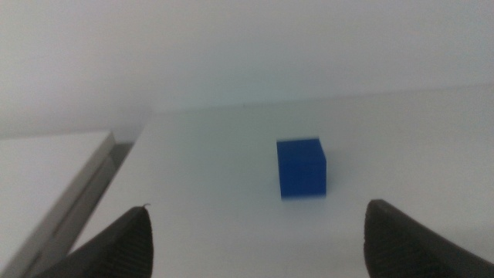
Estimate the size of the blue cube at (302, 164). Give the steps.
Real size ~ 6.7 cm
Endpoints: (300, 138), (305, 196)
Size in the image = sqrt((305 - 300)**2 + (196 - 138)**2) = 58 px
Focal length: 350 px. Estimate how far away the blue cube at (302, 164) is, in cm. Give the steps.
Depth = focal length * real size / size in the image = 350 * 6.7 / 58 = 40.4 cm
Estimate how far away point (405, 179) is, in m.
0.405
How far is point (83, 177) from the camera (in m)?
0.508
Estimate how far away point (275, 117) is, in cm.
58.2
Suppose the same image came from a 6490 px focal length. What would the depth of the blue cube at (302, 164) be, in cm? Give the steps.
Depth = focal length * real size / size in the image = 6490 * 6.7 / 58 = 749.7 cm
